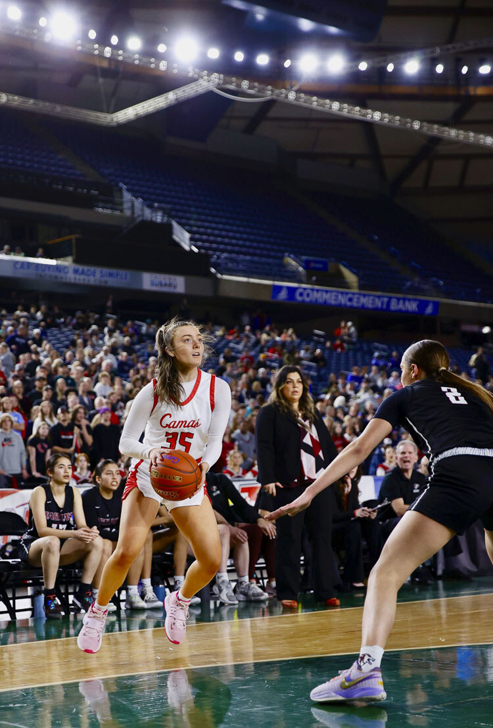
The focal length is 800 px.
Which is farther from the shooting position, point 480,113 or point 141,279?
point 480,113

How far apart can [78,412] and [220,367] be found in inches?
328

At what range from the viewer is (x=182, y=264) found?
90.1 ft

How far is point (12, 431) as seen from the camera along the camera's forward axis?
35.4 feet

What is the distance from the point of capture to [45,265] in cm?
2452

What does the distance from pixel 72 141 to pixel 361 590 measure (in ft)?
89.4

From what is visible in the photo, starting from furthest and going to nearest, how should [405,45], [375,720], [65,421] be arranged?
1. [405,45]
2. [65,421]
3. [375,720]

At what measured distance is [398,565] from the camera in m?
3.55

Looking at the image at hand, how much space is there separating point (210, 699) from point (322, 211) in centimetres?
3375

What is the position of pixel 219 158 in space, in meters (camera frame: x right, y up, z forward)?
(-1.18, 9.07, 35.25)

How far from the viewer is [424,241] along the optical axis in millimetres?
37062

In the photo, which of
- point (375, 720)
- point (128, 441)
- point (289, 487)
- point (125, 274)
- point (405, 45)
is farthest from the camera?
point (405, 45)

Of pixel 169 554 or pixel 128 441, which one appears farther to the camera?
pixel 169 554

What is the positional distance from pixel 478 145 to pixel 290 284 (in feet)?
42.4

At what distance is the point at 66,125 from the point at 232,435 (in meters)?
23.5

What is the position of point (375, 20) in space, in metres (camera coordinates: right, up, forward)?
(4.23, 11.26, 26.12)

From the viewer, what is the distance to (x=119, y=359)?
17.8 meters

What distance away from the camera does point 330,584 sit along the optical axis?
7.43m

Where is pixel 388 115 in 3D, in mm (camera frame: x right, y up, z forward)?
(4608, 8073, 25969)

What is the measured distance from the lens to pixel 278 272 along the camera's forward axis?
29.1m

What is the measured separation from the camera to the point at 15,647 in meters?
5.55

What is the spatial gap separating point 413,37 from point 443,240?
391 inches

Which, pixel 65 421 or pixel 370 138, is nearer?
pixel 65 421
